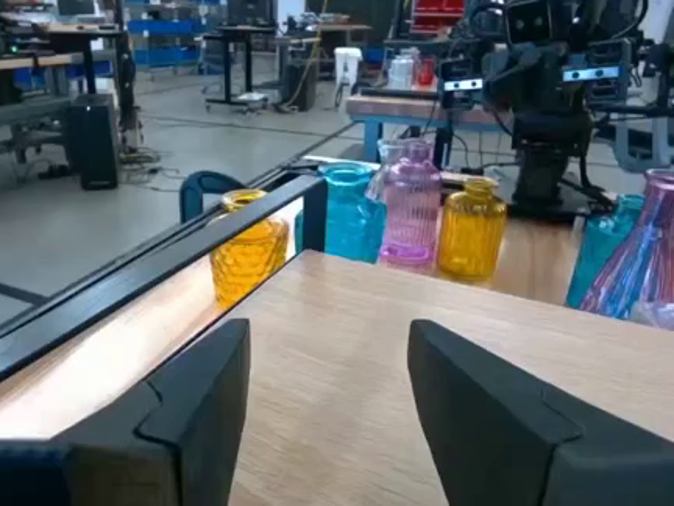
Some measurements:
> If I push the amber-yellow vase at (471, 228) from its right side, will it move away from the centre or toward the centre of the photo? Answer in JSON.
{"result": "toward the centre"}
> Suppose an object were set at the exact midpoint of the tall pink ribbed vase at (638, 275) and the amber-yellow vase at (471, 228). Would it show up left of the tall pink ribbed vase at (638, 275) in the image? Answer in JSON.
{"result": "yes"}
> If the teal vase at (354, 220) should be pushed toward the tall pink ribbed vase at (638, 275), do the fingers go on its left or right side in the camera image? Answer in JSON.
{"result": "left"}
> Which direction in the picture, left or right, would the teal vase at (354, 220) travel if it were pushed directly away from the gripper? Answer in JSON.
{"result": "right"}
